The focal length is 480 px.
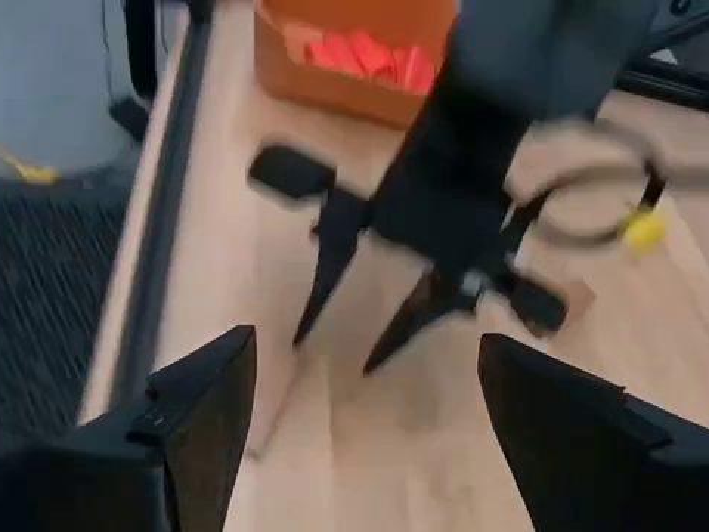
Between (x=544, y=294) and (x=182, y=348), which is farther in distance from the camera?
(x=182, y=348)

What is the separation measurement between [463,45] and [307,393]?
0.22 m

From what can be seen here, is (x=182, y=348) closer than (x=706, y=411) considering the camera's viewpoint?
Yes

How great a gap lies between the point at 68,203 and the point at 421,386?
0.55 meters

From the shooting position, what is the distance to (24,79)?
1.46 metres

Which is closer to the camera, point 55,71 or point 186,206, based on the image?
point 186,206

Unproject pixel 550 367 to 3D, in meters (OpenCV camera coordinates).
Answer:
(0.035, 0.018, 0.085)

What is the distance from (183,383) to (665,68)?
86.8cm

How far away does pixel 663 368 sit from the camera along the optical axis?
1.370 ft

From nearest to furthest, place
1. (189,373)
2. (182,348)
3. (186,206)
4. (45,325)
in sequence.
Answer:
(189,373), (182,348), (186,206), (45,325)

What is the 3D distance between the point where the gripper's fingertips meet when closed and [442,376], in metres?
0.25

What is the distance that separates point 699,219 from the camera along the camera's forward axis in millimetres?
563

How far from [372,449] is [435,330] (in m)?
0.11

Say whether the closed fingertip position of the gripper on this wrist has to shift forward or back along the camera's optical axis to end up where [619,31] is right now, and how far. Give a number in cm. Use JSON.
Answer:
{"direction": "forward", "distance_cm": 5.5}

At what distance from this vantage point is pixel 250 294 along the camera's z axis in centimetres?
33.5

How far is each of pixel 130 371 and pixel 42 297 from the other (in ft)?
1.24

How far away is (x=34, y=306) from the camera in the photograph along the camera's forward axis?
1.788 ft

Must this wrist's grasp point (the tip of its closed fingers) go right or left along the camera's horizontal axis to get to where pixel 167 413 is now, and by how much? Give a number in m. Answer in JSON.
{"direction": "left", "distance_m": 0.032}

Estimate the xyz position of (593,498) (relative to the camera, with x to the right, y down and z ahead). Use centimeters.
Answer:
(3.5, 3.4, 7.1)

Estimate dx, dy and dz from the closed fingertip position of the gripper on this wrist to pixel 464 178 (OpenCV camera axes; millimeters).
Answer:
(40, -58, 96)

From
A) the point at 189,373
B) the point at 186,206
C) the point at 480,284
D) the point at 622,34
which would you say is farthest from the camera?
the point at 186,206

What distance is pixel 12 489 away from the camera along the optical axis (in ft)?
0.11

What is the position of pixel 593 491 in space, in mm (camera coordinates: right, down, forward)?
(35, 33, 71)

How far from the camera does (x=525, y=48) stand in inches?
6.55

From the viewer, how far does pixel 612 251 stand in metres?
0.48

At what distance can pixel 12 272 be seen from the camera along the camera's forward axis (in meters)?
0.56

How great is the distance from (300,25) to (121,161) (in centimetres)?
107.2
